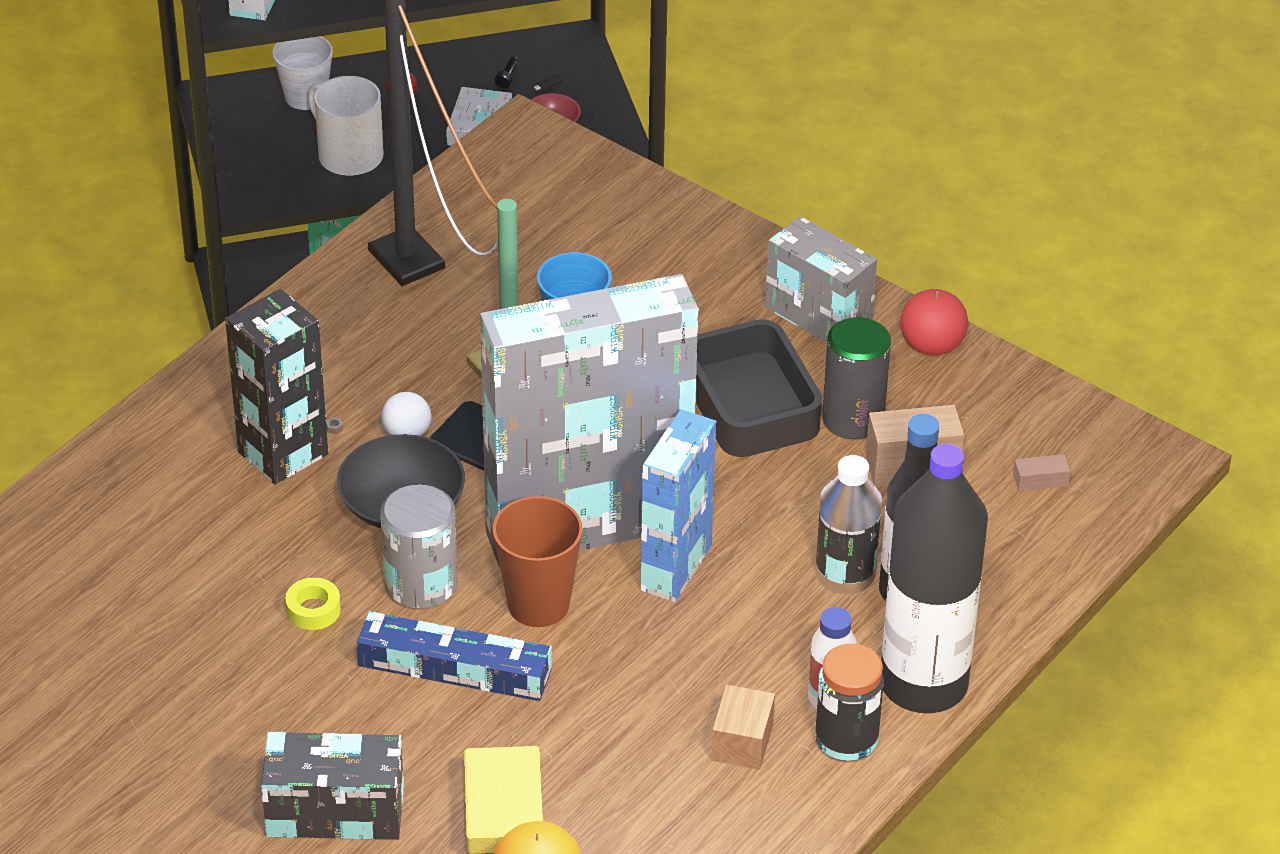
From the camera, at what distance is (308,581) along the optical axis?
3.48 m

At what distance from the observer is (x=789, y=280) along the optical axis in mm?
3759

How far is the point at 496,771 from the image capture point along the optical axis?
10.797 ft

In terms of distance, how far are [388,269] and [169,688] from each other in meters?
0.64

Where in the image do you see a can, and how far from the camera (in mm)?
(855, 375), 3598 mm

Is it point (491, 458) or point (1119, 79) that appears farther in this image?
point (1119, 79)

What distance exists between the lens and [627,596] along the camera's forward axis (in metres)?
3.50

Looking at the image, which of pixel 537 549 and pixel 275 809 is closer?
pixel 275 809

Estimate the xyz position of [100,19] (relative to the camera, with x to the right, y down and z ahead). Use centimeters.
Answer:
(-84.1, -63.5, 540.9)

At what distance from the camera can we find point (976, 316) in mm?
4938

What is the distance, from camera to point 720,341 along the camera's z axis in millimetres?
3727

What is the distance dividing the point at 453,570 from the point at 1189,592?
141.4cm

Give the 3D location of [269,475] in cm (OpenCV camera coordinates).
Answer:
(-38.5, 5.0, 360.7)

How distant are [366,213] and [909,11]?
5.715ft

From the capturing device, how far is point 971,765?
4337 mm

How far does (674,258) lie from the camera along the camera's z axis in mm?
3872

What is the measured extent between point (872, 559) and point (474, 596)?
1.321ft
